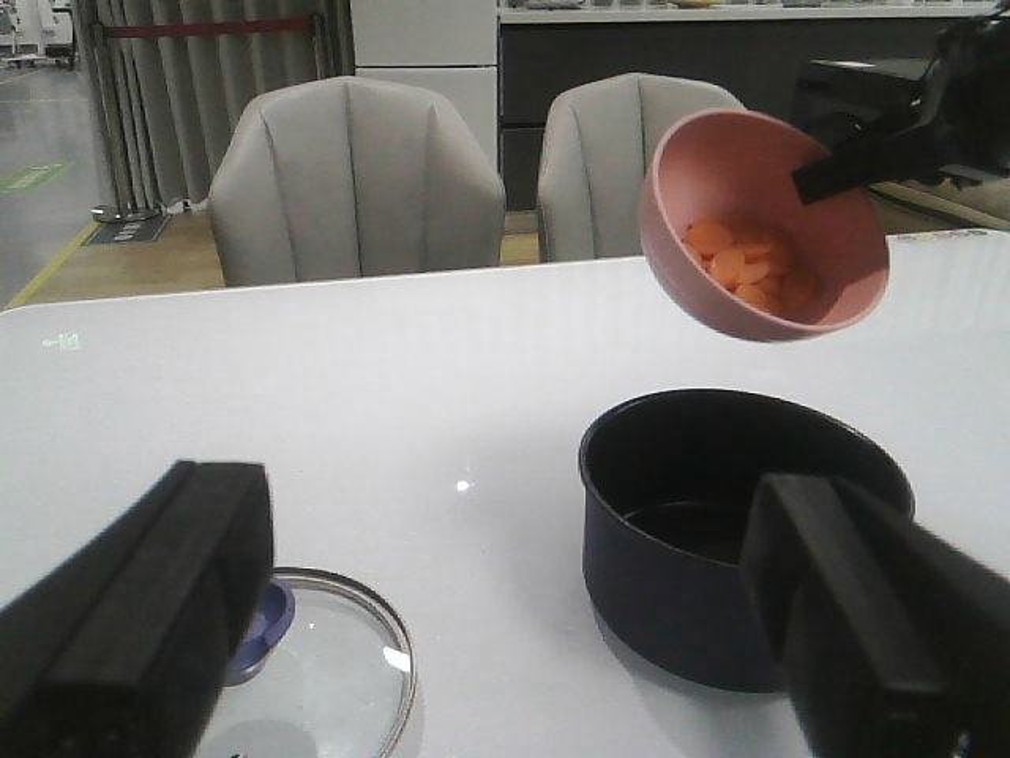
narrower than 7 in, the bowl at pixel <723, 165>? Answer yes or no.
yes
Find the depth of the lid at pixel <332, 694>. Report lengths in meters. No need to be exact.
0.39
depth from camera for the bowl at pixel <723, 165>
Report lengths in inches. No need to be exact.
16
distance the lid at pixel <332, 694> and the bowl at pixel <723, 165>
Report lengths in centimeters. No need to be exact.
34
